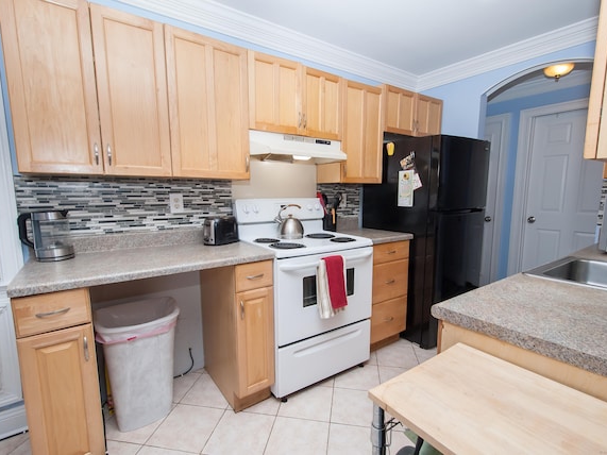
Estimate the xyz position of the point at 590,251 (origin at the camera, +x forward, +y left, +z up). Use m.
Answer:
(1.80, -1.71, -0.14)

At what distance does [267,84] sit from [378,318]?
1845 mm

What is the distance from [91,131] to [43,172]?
29cm

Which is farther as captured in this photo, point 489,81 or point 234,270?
point 489,81

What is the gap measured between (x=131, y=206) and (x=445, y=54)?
109 inches

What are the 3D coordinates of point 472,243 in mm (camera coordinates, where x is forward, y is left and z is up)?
(2590, -1460, -142)

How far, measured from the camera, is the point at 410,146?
2335mm

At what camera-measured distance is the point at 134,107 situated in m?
1.50

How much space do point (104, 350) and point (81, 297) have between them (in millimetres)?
438

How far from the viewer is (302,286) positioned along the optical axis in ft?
5.67

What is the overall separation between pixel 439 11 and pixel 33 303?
2.68 m

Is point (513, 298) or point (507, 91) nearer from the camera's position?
point (513, 298)

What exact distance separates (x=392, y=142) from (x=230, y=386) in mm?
2146

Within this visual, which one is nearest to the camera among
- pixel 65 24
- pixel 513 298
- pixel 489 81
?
pixel 513 298

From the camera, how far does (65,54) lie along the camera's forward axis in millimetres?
1327

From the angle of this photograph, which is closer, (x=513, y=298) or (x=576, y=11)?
(x=513, y=298)

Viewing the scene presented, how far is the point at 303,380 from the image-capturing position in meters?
1.81

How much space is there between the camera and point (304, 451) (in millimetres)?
1436

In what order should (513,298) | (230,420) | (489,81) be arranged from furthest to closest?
(489,81) → (230,420) → (513,298)

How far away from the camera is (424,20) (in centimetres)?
205

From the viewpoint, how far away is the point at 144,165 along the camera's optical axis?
155cm

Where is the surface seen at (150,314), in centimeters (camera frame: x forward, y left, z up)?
(178, 94, -53)

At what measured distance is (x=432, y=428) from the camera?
57cm
